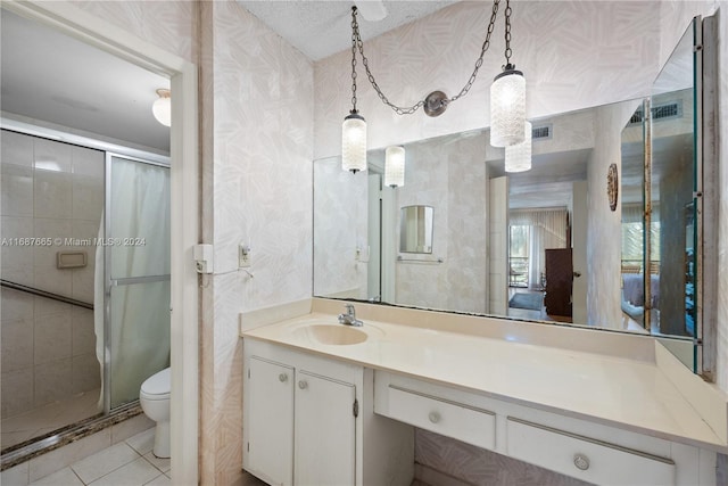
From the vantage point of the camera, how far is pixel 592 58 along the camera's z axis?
117cm

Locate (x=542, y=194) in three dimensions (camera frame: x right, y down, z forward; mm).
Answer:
(781, -215, 1299)

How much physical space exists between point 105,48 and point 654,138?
79.0 inches

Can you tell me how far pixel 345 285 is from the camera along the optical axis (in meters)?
1.87

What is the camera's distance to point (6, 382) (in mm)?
2072

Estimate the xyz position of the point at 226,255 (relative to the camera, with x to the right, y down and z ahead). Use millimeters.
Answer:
(-654, 60, 1413)

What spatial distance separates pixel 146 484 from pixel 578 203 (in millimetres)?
2523

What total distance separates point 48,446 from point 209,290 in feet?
4.57

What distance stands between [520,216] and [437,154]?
20.6 inches

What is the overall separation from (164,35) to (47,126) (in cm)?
188

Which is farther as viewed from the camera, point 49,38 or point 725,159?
point 49,38

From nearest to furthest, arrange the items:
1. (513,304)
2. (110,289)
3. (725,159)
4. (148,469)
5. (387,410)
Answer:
(725,159), (387,410), (513,304), (148,469), (110,289)

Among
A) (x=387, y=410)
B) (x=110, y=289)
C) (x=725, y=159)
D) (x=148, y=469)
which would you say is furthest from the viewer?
(x=110, y=289)

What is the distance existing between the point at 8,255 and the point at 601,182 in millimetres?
3640

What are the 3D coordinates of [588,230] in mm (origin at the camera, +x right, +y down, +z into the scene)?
(935, -52, 1231)

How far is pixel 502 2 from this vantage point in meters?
1.33

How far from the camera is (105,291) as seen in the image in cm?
209

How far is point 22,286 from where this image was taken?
217 centimetres

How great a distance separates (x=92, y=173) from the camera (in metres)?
2.46

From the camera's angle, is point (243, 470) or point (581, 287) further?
point (243, 470)

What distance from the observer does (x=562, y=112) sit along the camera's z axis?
123 centimetres

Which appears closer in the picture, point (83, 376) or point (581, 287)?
point (581, 287)

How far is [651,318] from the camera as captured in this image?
1.04 meters
